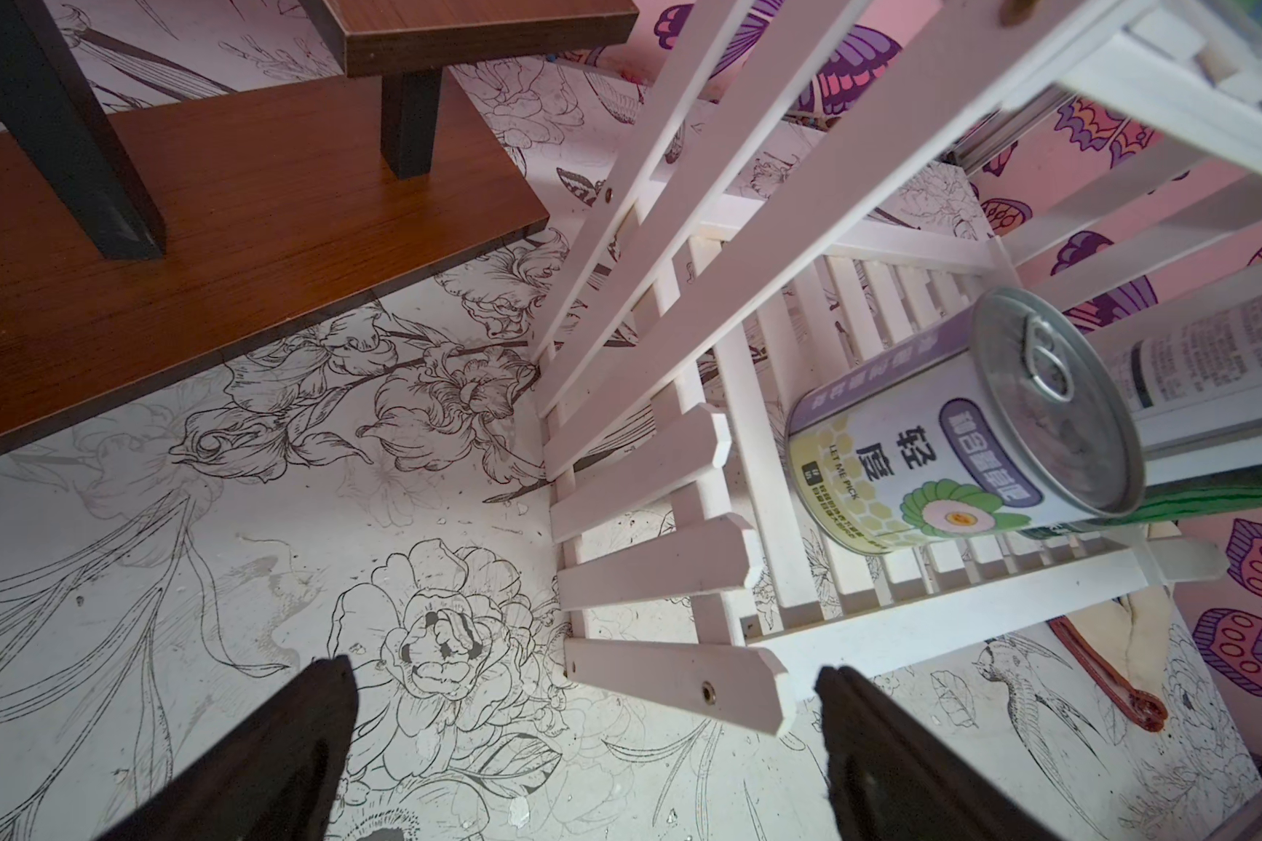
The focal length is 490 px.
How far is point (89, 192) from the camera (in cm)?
21.7
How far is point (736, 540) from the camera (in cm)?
14.7
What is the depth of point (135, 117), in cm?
28.2
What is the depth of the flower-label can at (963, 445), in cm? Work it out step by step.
Physical size ≈ 6.8 cm
Edge pixels: (944, 322), (977, 535)
Apparent size = sqrt((977 - 944)^2 + (535 - 322)^2) = 216 px
Depth = focal length * physical size / apparent size = 490 * 6.8 / 216 = 15.4 cm
